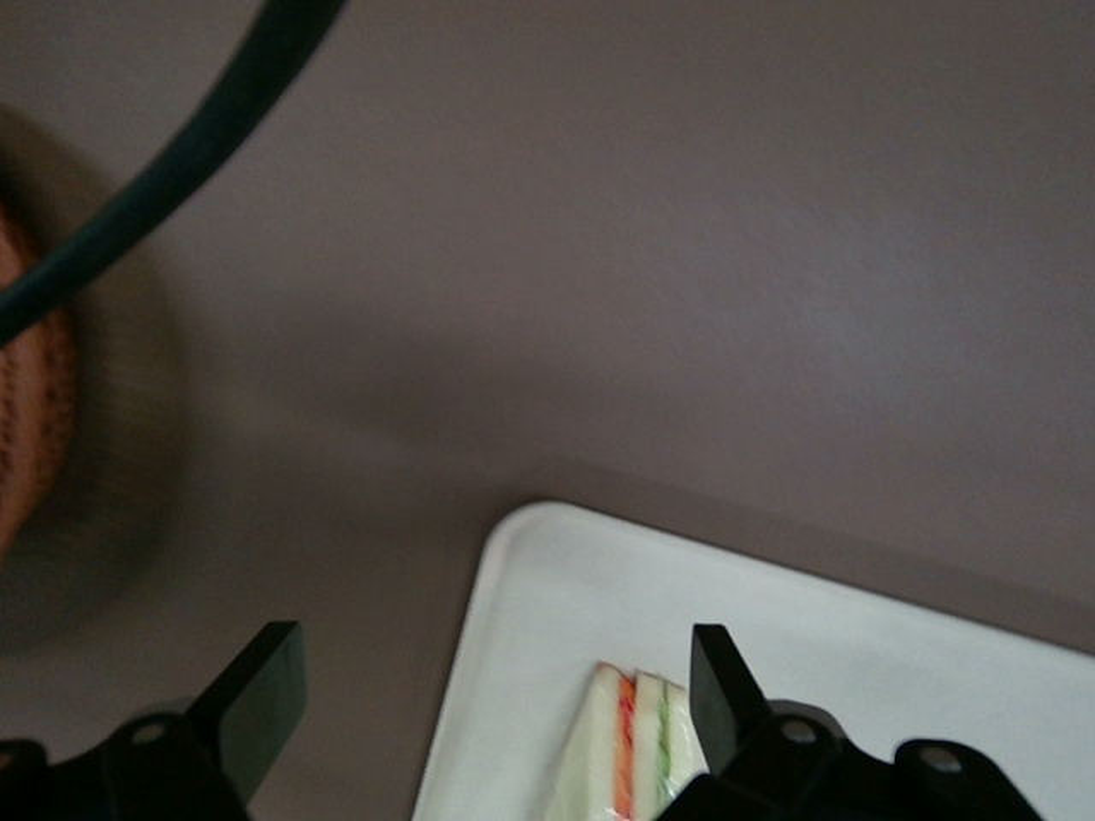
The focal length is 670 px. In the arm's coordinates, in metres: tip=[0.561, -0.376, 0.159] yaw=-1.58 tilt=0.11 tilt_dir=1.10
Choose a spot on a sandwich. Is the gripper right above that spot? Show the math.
Sandwich: pixel (642, 750)
Going straight down, the gripper lands at: (557, 490)
Offset right in the picture ≈ 0.041 m
Offset up in the picture ≈ -0.121 m
Picture right, in the arm's axes = (cos(yaw), sin(yaw)) = (cos(-1.58), sin(-1.58)) = (-0.009, -1.000)
Picture up, in the arm's axes = (-sin(yaw), cos(yaw)) = (1.000, -0.009)
Move = offset right × picture right + offset up × picture up = 0.041 × (-0.009, -1.000) + (-0.121) × (1.000, -0.009) = (-0.121, -0.040) m
Target = tip + move = (0.561, -0.376) + (-0.121, -0.040) = (0.440, -0.416) m
Length of the move = √((-0.121)² + (-0.040)²) = 0.127 m
Lined up (within 0.02 m)? 0.127 ≥ 0.02, so no
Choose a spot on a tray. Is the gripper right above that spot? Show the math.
Tray: pixel (856, 642)
Going straight down, the gripper lands at: (557, 490)
Offset right in the picture ≈ 0.142 m
Offset up in the picture ≈ -0.072 m
Picture right, in the arm's axes = (cos(yaw), sin(yaw)) = (cos(-1.58), sin(-1.58)) = (-0.009, -1.000)
Picture up, in the arm's axes = (-sin(yaw), cos(yaw)) = (1.000, -0.009)
Move = offset right × picture right + offset up × picture up = 0.142 × (-0.009, -1.000) + (-0.072) × (1.000, -0.009) = (-0.073, -0.141) m
Target = tip + move = (0.561, -0.376) + (-0.073, -0.141) = (0.488, -0.517) m
Length of the move = √((-0.073)² + (-0.141)²) = 0.159 m
Lined up (within 0.02 m)? 0.159 ≥ 0.02, so no
